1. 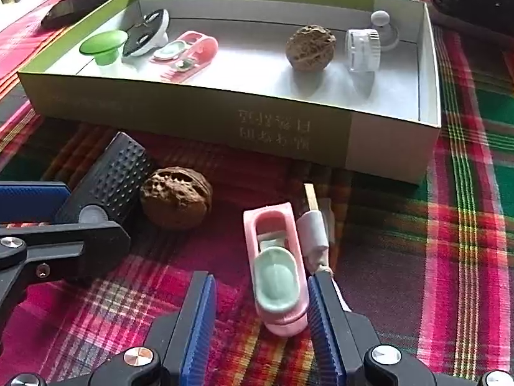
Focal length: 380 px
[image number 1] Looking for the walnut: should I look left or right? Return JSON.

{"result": "left"}

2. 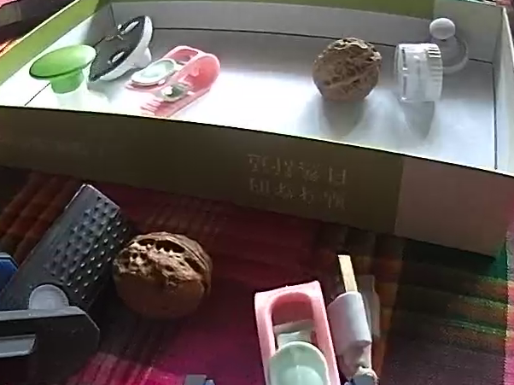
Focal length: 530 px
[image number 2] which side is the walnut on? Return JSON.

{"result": "left"}

